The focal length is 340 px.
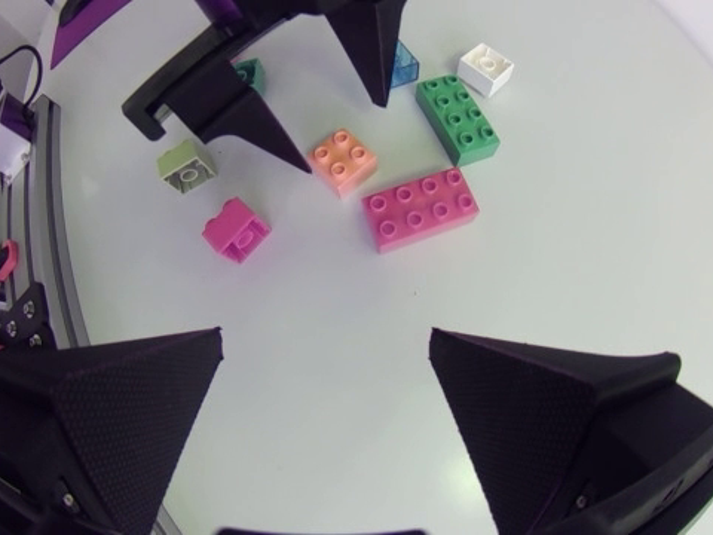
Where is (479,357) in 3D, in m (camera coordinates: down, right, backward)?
(0.023, 0.031, -0.080)

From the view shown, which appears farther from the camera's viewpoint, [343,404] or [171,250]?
[171,250]

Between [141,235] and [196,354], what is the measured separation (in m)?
0.183

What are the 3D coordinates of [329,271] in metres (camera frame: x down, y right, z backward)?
(0.002, -0.017, -0.205)

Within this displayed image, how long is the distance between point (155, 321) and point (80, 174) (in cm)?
18.8

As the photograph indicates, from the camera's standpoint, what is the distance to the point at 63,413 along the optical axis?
36mm

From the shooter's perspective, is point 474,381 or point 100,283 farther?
point 100,283

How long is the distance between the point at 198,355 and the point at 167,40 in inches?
14.49

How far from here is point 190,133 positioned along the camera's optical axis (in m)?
0.237

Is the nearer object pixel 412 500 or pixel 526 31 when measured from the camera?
pixel 412 500

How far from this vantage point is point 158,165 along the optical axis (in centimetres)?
19.7

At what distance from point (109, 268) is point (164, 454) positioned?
218 millimetres

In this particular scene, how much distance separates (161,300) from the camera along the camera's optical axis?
0.693 feet

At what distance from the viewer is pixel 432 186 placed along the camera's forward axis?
188 millimetres

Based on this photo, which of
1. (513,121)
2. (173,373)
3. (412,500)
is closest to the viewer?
(173,373)

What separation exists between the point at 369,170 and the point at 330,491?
0.669 ft

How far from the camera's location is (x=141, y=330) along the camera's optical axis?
208 millimetres

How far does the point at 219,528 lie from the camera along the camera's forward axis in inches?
6.90

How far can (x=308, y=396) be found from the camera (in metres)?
0.192

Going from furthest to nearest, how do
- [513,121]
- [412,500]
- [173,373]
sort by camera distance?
[513,121] > [412,500] > [173,373]

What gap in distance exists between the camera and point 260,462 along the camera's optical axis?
18.5 cm

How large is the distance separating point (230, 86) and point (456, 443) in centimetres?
22.0

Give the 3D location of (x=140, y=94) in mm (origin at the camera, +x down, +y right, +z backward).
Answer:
(-69, -85, -102)
